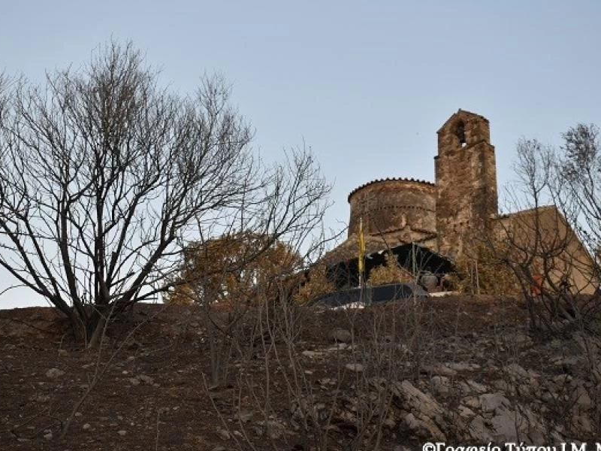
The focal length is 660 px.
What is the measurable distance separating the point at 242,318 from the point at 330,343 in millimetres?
2047

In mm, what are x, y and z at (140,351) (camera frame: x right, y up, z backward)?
(-1952, -1531, -7992)

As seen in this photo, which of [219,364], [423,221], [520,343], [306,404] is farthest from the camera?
[423,221]

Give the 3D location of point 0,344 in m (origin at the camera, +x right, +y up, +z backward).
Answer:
(-3.71, -1.47, -8.09)

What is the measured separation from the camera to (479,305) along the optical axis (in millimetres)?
10341

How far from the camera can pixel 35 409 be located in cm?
573

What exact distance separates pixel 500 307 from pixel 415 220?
59.1 ft

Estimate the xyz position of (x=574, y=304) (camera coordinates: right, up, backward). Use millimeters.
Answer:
(3076, -882, -7442)

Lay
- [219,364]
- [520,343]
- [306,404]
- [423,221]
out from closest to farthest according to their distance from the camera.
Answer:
[306,404]
[219,364]
[520,343]
[423,221]

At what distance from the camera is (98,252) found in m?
8.29

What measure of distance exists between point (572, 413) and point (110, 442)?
4026mm

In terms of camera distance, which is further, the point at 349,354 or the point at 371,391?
the point at 349,354

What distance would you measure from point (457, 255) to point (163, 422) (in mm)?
14645

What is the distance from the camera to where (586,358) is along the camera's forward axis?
22.2 feet

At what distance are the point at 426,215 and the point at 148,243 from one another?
2137 cm

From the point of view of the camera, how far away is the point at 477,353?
7804 mm

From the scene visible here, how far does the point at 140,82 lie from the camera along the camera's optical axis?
9.25 metres

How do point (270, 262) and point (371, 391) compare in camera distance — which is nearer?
point (371, 391)

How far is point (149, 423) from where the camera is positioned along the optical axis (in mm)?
5496

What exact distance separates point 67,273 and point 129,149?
1.82 metres

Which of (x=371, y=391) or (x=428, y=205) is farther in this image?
(x=428, y=205)

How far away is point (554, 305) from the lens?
8644mm

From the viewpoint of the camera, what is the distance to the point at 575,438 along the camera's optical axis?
5761 mm
